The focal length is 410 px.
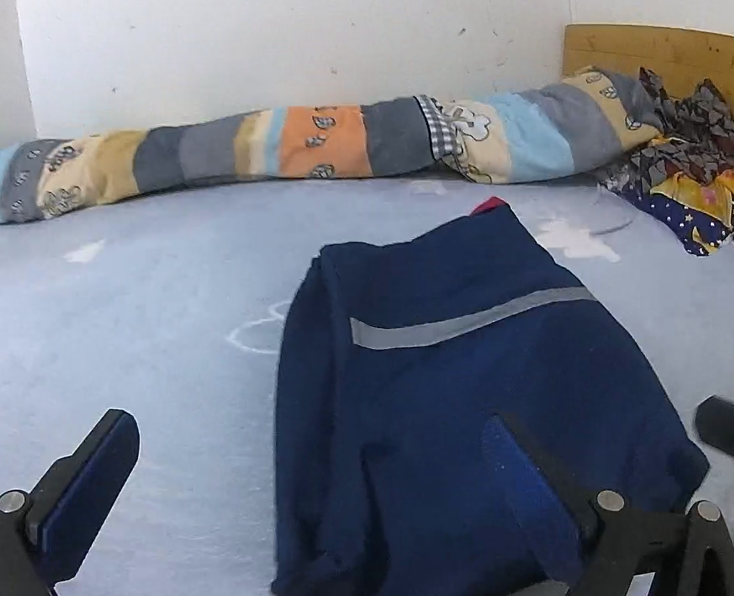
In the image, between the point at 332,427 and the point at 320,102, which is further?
the point at 320,102

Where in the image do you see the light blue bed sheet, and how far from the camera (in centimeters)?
(84, 355), 32.7 centimeters

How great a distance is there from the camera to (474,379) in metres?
0.249

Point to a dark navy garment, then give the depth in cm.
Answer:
(454,414), 22.9 cm

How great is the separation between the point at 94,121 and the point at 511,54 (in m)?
1.477

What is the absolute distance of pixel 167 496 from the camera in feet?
0.703

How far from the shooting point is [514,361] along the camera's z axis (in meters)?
0.257

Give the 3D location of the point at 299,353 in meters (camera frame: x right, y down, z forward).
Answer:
(-0.046, 0.038, 0.273)

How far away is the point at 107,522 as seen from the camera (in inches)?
7.51

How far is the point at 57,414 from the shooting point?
0.259 meters

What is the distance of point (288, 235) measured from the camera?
1.818 feet

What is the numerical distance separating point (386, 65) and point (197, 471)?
1283 millimetres

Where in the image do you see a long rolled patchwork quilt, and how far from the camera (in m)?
[289, 150], 0.738 m

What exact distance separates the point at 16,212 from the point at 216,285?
2.408 ft

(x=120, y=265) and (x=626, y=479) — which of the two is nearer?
(x=626, y=479)

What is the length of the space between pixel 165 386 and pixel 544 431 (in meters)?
0.282

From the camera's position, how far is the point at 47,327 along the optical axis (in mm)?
365

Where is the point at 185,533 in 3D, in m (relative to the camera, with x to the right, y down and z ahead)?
(-0.103, 0.142, 0.195)

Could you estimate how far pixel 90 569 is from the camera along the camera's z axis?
6.30 inches
